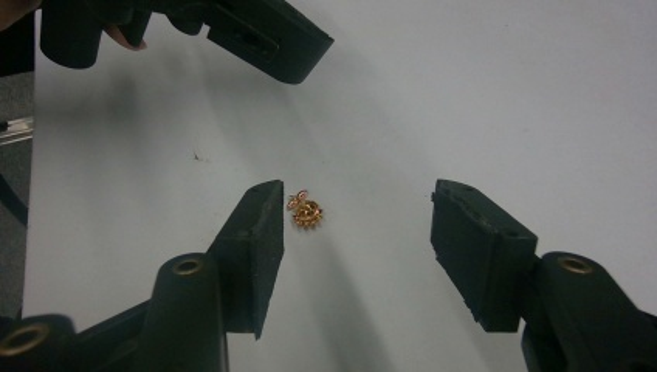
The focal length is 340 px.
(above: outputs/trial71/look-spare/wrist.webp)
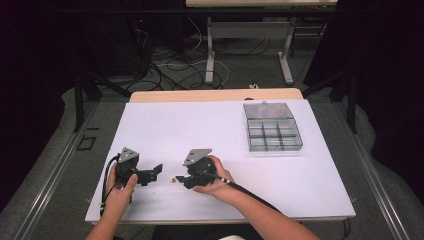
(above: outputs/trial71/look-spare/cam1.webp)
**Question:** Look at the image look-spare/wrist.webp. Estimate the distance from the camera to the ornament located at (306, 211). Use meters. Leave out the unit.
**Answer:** 0.166

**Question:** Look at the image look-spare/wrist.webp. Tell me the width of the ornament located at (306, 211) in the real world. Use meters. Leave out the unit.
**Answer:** 0.014

